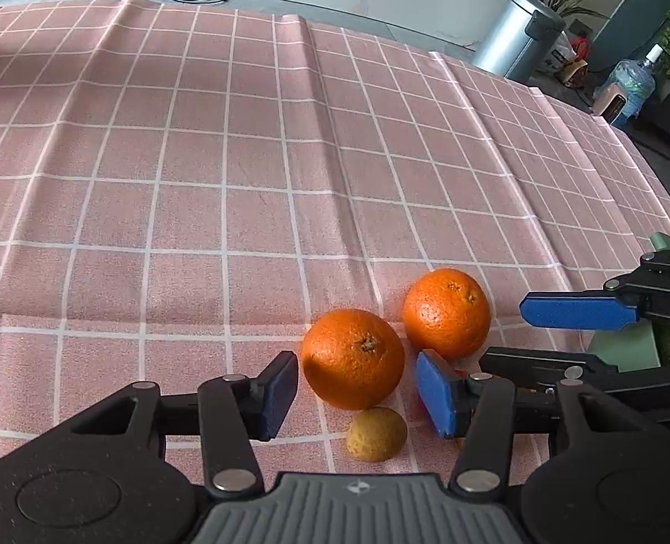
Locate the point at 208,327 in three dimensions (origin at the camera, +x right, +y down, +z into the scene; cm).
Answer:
(-5.6, 2.5, 17.7)

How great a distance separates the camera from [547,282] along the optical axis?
26.6 cm

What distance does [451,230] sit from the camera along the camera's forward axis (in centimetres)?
26.4

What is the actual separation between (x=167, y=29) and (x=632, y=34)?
2734 mm

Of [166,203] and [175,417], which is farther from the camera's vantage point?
[166,203]

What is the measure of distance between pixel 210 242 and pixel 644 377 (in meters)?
0.19

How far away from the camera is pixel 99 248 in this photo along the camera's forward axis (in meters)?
0.18

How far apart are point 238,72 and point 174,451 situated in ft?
0.87

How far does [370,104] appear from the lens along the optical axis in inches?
12.46

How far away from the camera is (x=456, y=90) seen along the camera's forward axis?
1.265 feet

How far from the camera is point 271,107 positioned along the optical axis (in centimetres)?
27.3

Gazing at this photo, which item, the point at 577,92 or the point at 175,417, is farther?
the point at 577,92

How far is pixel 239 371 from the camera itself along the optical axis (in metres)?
0.17

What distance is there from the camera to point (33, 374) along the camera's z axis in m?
0.14

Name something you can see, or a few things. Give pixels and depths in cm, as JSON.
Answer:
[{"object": "pink checked tablecloth", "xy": [188, 157], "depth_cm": 22.5}, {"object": "small brown fruit", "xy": [375, 434], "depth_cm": 15.6}, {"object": "green bowl", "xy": [625, 350], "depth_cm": 16.6}, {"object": "grey bin", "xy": [517, 37], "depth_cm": 123.7}]

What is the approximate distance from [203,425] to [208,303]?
0.11 m

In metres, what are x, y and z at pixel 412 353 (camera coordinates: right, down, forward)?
(0.038, 0.040, 0.201)

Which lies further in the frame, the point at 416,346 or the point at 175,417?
the point at 416,346
